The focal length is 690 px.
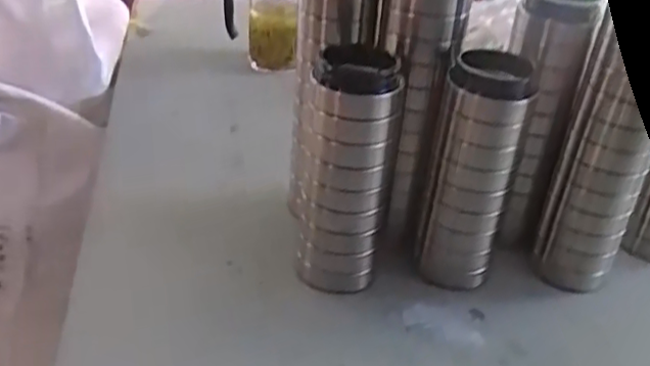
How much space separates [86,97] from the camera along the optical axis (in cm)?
83.7

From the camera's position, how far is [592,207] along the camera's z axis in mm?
560

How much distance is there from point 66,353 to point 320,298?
0.635ft

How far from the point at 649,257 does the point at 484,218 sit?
8.01 inches

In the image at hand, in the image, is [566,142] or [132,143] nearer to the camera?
[566,142]

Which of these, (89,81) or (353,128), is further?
(89,81)

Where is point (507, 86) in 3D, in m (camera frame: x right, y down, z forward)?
(0.129, -0.068, 0.490)

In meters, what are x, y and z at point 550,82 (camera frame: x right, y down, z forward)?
(0.182, -0.081, 0.560)

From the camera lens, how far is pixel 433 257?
57.6cm

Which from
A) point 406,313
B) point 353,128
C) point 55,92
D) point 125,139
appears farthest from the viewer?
point 125,139

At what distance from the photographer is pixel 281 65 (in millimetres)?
905

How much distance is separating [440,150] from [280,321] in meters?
0.18

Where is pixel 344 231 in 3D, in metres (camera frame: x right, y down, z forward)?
(0.015, 0.037, 0.535)

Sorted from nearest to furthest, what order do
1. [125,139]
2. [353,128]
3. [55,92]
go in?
[353,128], [55,92], [125,139]

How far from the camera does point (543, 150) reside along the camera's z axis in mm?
581

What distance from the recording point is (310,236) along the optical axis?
56.3 centimetres

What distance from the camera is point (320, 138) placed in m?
0.51

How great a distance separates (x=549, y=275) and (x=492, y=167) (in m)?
0.13

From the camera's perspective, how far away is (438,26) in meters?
0.52

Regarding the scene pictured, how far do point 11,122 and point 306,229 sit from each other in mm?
452

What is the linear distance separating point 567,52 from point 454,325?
0.762 ft

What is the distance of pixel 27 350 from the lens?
0.90 m

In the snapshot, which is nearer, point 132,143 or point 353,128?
point 353,128
